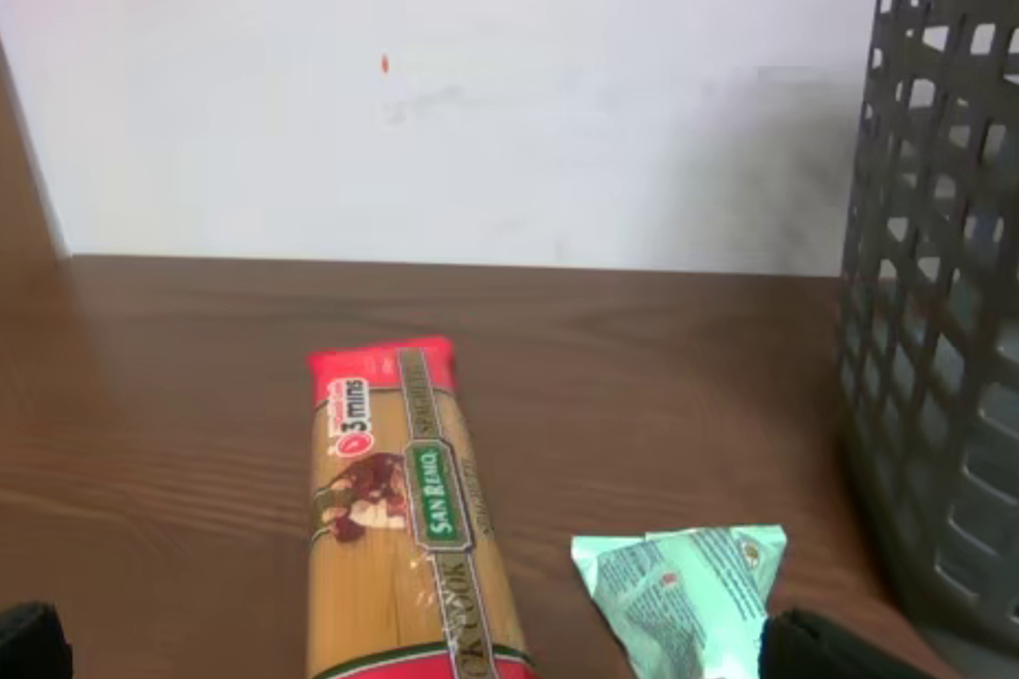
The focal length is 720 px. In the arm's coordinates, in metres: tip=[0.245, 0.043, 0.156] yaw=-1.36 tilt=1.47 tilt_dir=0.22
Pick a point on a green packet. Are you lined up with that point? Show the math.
Green packet: at (677, 581)
Spot straight below the gripper: below the picture
Error right in the picture ≈ 0.090 m
Error up in the picture ≈ 0.122 m
Picture right, in the arm's axes = (cos(yaw), sin(yaw)) = (cos(-1.36), sin(-1.36)) = (0.209, -0.978)
Picture up, in the arm's axes = (-sin(yaw), cos(yaw)) = (0.978, 0.209)
Move = error right · picture right + error up · picture up = 0.090 · (0.209, -0.978) + 0.122 · (0.978, 0.209) = (0.138, -0.063) m
New position = tip + move = (0.245, 0.043) + (0.138, -0.063) = (0.383, -0.020) m
Length of the move = √(0.138² + (-0.063)²) = 0.152 m
Lined up (within 0.02 m)? 0.152 ≥ 0.02, so no
